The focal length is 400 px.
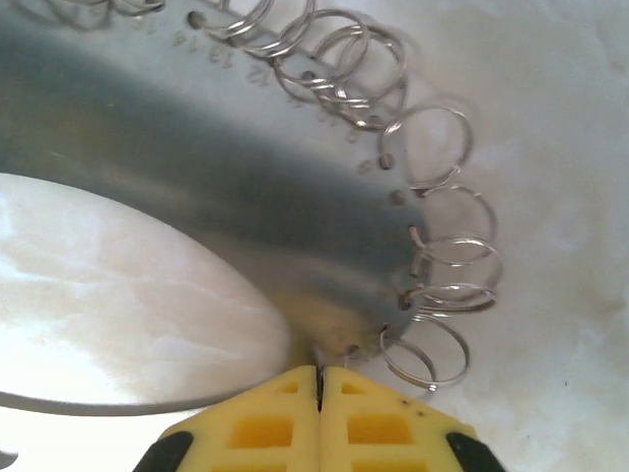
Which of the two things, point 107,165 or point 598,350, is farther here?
point 598,350

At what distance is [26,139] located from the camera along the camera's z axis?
90 mm

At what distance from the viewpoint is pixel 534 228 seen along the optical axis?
0.368ft

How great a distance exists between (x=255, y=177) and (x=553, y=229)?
0.09 m

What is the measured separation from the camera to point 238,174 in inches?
3.86

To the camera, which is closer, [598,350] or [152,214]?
[152,214]

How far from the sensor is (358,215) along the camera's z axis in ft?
0.34

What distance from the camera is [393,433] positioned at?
71mm

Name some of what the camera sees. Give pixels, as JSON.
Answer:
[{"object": "flat grey metal keyring", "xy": [198, 162]}]

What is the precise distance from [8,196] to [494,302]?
124mm

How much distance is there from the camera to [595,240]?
0.12 meters

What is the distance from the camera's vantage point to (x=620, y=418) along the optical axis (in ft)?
0.40

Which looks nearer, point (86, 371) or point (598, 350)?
point (86, 371)

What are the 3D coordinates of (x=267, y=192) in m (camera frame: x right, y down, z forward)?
(-0.012, -0.011, 0.099)

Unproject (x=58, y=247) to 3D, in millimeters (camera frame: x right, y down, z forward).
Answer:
(-59, 3, 91)

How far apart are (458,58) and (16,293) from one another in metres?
0.12

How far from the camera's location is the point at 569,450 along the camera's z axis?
11.8 cm

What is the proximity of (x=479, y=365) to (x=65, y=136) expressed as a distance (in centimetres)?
12.1
